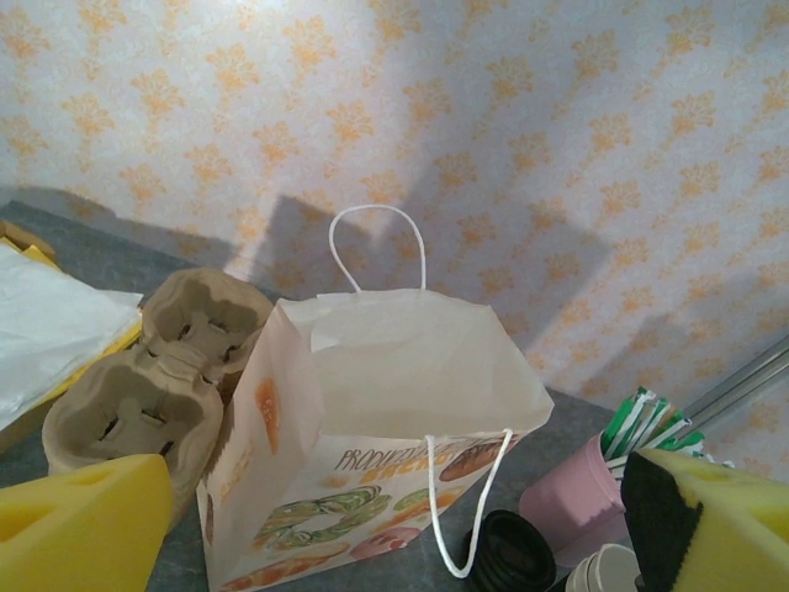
1. Would the NumPy slice img[:, :img.shape[1] // 2] include the brown pulp cup carrier?
yes
2. Trimming one side off the image so that the brown pulp cup carrier stays in, which side goes, the left or right?
right
